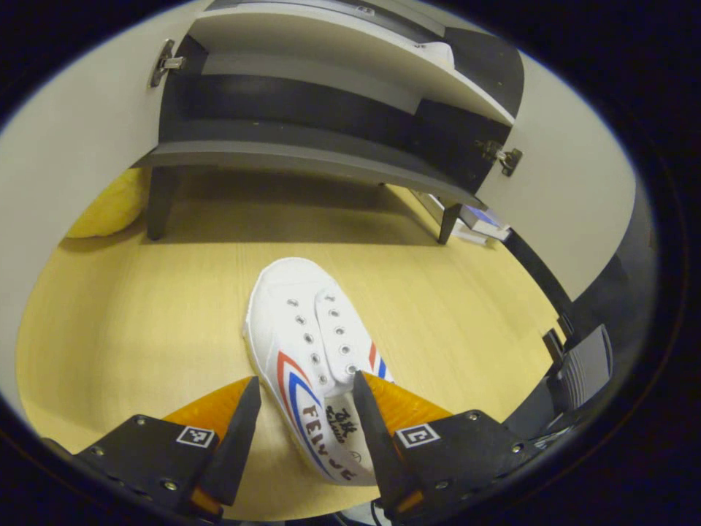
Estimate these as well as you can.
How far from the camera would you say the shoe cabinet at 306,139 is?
26.0 centimetres
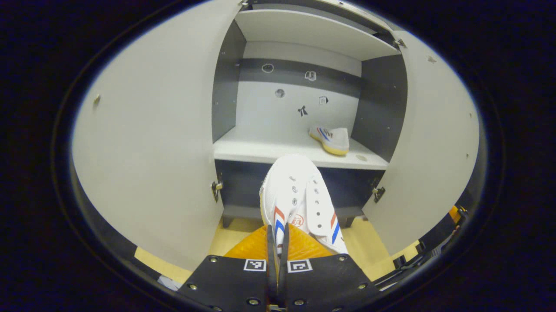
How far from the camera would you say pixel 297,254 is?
7.6 centimetres
